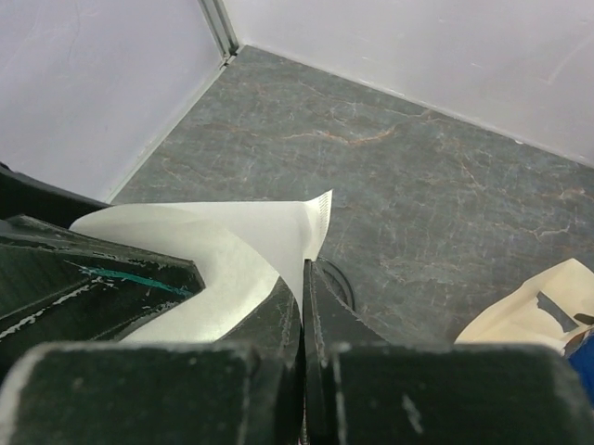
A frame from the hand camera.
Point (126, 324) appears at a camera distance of 5.9 in.
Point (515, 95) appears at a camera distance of 21.0 in.
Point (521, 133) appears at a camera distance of 22.7 in.
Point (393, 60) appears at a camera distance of 23.9 in.
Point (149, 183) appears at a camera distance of 26.2 in.
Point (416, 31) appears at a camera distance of 21.3 in.
